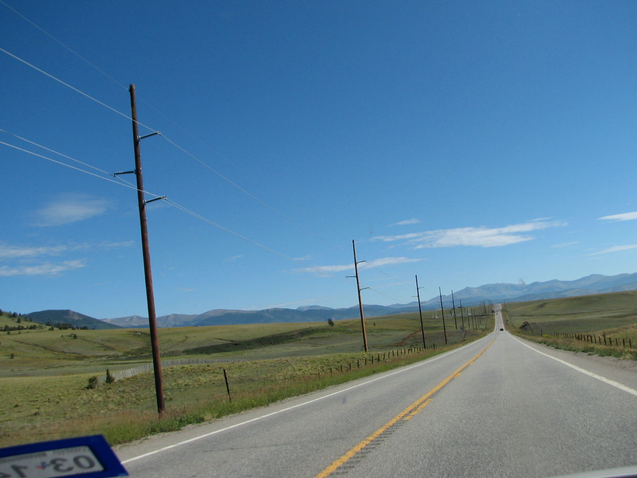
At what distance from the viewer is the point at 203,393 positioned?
3521 centimetres

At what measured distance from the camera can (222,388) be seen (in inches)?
1486

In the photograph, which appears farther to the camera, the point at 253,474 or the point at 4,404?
the point at 4,404

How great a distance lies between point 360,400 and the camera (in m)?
14.4

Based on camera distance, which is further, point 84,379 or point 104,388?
point 84,379

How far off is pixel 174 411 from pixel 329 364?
3395 cm

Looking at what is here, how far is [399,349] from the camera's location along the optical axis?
228 feet

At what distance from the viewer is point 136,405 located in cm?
3247

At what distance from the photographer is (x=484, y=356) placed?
34.9 meters

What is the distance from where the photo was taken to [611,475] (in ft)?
12.9

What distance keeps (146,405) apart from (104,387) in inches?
738

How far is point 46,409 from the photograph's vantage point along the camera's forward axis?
3283 cm

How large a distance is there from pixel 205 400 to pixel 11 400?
26674mm

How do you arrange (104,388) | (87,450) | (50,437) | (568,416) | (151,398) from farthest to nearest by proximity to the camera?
(104,388), (151,398), (50,437), (568,416), (87,450)

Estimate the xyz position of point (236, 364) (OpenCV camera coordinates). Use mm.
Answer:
(-10616, 16389, 63130)

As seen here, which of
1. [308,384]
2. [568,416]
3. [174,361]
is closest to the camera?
[568,416]

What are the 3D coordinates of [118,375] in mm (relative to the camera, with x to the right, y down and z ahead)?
(-22915, 15646, 55719)

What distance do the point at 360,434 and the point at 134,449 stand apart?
474 centimetres

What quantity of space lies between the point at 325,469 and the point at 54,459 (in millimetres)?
4604

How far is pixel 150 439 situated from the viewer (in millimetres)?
11312

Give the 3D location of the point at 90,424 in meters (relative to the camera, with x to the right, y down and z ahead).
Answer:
(-7.06, 5.76, 15.07)

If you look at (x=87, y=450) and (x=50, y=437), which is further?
(x=50, y=437)

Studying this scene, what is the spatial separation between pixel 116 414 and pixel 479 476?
60.4 ft
